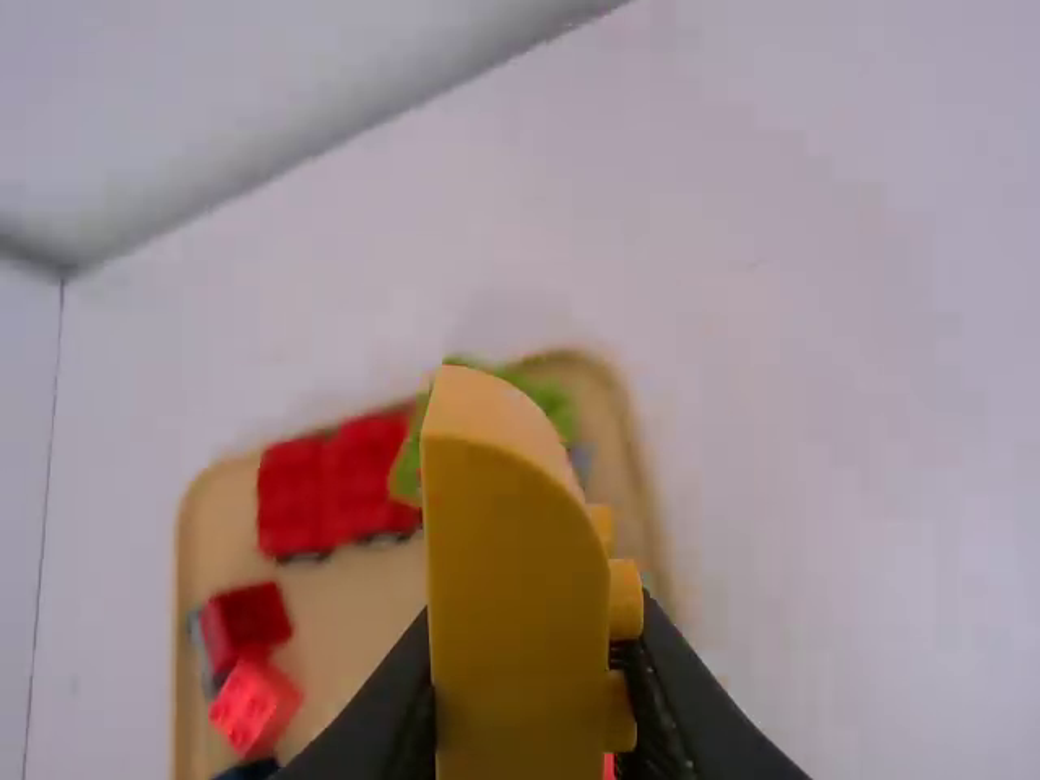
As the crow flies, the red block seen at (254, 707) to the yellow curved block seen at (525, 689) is 292 millimeters.
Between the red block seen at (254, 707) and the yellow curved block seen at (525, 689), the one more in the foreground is the yellow curved block.
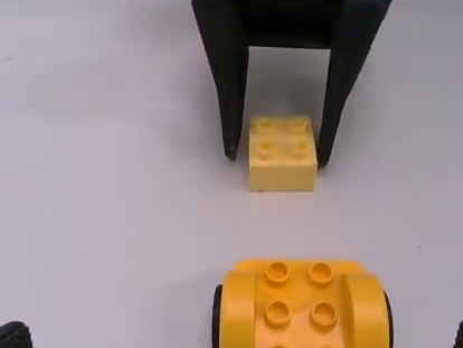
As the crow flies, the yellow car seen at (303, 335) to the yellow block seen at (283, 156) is 89 millimeters.
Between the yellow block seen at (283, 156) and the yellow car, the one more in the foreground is the yellow car.
